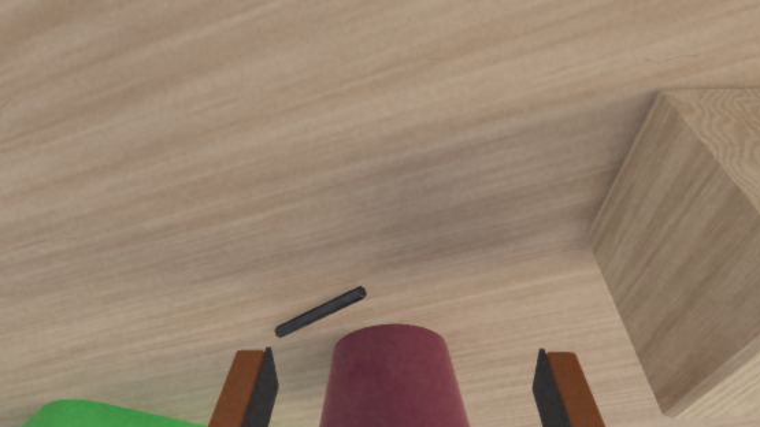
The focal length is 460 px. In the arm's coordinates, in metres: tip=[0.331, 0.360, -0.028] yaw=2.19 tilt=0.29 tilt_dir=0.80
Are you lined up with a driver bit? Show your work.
Driver bit: at (321, 311)
Going straight down, the gripper lands at: (394, 224)
Gap right in the picture: about -0.029 m
Gap up in the picture: about -0.047 m
Picture right, in the arm's axes = (cos(yaw), sin(yaw)) = (cos(2.19), sin(2.19)) = (-0.580, 0.814)
Picture up, in the arm's axes = (-sin(yaw), cos(yaw)) = (-0.814, -0.580)
Move = gap right * picture right + gap up * picture up = -0.029 * (-0.580, 0.814) + (-0.047) * (-0.814, -0.580) = (0.055, 0.004) m
New position = tip + move = (0.331, 0.360) + (0.055, 0.004) = (0.386, 0.364) m
Distance to move = sqrt(0.055^2 + 0.004^2) = 0.055 m
Lined up (within 0.02 m)? 0.055 >= 0.02, so no
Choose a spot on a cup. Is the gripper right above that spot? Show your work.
Cup: at (395, 424)
Going straight down, the gripper lands at: (394, 224)
Gap right in the picture: about -0.003 m
Gap up in the picture: about -0.061 m
Picture right, in the arm's axes = (cos(yaw), sin(yaw)) = (cos(2.19), sin(2.19)) = (-0.580, 0.814)
Picture up, in the arm's axes = (-sin(yaw), cos(yaw)) = (-0.814, -0.580)
Move = gap right * picture right + gap up * picture up = -0.003 * (-0.580, 0.814) + (-0.061) * (-0.814, -0.580) = (0.051, 0.033) m
New position = tip + move = (0.331, 0.360) + (0.051, 0.033) = (0.382, 0.393) m
Distance to move = sqrt(0.051^2 + 0.033^2) = 0.061 m
Lined up (within 0.02 m)? 0.061 >= 0.02, so no
